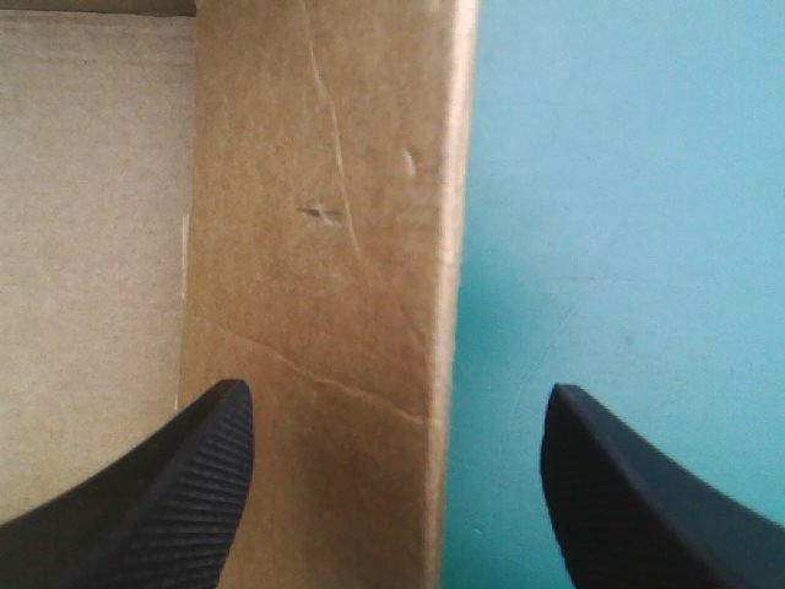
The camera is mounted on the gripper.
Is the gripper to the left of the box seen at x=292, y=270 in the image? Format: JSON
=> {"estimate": false}
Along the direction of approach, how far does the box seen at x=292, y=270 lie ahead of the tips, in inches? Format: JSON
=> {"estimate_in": 0.7}
